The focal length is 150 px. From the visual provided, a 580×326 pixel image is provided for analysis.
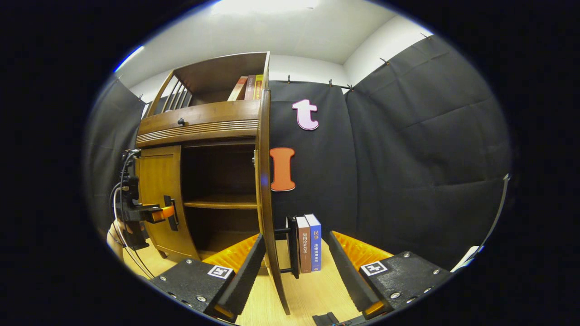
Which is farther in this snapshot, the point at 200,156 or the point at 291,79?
the point at 291,79

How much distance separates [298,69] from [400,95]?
139.1 centimetres

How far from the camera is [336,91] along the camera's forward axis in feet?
3.412

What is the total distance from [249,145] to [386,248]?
948 millimetres

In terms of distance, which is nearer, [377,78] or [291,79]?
[377,78]

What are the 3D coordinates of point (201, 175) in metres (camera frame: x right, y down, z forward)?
(-0.492, 0.060, 0.691)

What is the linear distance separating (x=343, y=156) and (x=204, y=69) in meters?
1.107

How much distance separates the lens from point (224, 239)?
2.073 feet

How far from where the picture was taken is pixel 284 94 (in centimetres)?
98.8

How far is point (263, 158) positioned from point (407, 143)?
759mm

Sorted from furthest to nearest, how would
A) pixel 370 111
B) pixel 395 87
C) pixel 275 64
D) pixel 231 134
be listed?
pixel 275 64, pixel 370 111, pixel 395 87, pixel 231 134

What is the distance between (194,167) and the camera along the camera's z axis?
668 millimetres

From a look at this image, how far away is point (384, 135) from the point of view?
0.720m

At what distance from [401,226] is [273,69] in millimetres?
2045

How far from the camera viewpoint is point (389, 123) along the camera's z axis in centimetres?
67.1

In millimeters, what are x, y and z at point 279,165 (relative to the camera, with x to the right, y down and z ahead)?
(-62, -2, 788)

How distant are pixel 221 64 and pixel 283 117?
584 millimetres

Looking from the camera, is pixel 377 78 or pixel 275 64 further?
pixel 275 64

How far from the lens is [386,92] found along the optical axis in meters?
0.636

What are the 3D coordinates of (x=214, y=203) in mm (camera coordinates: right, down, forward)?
(-266, 145, 439)

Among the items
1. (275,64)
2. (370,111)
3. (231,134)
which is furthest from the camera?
(275,64)

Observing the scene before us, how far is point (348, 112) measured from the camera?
105.0cm

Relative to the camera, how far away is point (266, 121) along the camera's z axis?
0.149 m
